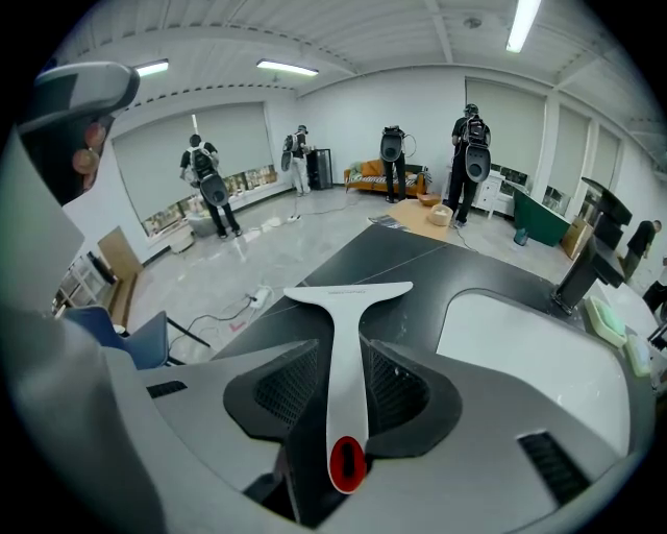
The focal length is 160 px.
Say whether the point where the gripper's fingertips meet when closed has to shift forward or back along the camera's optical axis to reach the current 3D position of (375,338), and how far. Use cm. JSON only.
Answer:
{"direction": "forward", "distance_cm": 4.0}

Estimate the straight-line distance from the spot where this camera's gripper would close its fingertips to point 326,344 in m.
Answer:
0.043

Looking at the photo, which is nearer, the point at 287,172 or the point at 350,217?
the point at 350,217

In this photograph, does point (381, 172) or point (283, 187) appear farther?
point (283, 187)

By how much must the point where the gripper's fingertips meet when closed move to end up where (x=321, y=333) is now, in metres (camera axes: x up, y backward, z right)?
(-0.016, -0.047, -0.013)

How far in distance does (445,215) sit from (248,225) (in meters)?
2.760

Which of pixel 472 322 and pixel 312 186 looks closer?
pixel 472 322

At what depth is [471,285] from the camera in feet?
0.619

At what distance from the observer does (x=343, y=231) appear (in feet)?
6.396

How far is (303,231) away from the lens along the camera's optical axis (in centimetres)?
204.6

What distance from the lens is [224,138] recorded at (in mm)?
2409

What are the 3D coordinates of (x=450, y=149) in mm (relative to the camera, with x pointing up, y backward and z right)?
(2082, -2086, 1968)

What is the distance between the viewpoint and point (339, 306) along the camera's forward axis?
0.158 metres

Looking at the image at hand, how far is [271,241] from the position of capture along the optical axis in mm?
1908

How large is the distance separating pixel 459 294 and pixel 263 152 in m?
4.709

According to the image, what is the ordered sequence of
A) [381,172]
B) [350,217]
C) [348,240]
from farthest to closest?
1. [381,172]
2. [350,217]
3. [348,240]

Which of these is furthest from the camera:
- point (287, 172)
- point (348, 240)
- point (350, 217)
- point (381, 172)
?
point (287, 172)

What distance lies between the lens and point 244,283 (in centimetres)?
133.8

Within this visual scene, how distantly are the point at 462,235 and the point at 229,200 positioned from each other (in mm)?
4360

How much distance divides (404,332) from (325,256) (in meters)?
1.445

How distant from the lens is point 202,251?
1917mm

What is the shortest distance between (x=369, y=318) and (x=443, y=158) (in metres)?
3.451

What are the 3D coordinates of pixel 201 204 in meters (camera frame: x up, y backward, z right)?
(1.273, -2.528, -2.902)

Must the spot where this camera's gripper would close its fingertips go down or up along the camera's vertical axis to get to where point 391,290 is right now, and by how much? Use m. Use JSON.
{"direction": "up", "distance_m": 0.024}

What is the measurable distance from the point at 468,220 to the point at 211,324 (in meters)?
3.320

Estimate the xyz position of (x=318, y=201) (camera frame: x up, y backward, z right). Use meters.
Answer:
(1.288, -3.012, -0.449)

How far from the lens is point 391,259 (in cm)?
24.4
